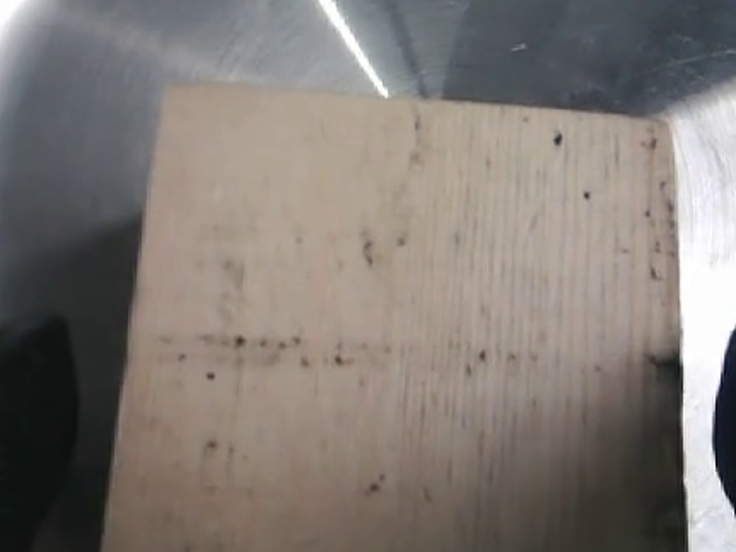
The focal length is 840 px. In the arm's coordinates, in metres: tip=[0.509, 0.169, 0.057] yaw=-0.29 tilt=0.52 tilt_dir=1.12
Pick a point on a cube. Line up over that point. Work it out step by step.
Cube: at (405, 375)
Where the gripper would land: (397, 421)
Gap right in the picture ~ 0.001 m
Gap up in the picture ~ 0.007 m
Picture right, in the arm's axes = (cos(yaw), sin(yaw)) = (cos(-0.29), sin(-0.29)) = (0.958, -0.286)
Picture up, in the arm's axes = (-sin(yaw), cos(yaw)) = (0.286, 0.958)
Move = gap right * picture right + gap up * picture up = 0.001 * (0.958, -0.286) + 0.007 * (0.286, 0.958) = (0.003, 0.006) m
Target = tip + move = (0.509, 0.169) + (0.003, 0.006) = (0.512, 0.175) m
Length of the move = sqrt(0.003**2 + 0.006**2) = 0.007 m
Lined up already (within 0.02 m)? 0.007 < 0.02, so yes
